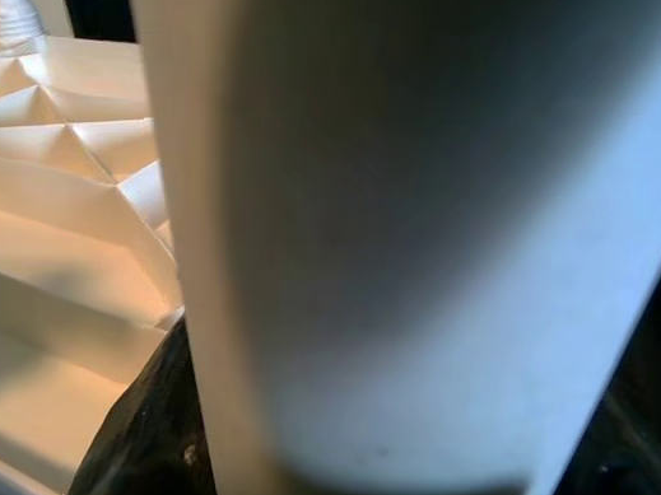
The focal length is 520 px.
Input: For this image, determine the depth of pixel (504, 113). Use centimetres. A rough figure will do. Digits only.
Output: 4
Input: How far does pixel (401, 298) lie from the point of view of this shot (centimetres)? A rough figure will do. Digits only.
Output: 5
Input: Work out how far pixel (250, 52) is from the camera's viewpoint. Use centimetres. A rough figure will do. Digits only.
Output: 4
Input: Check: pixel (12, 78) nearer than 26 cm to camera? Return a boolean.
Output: False
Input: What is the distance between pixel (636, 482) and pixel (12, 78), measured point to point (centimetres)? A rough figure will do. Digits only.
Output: 46
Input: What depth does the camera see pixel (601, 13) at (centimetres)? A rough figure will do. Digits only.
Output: 4
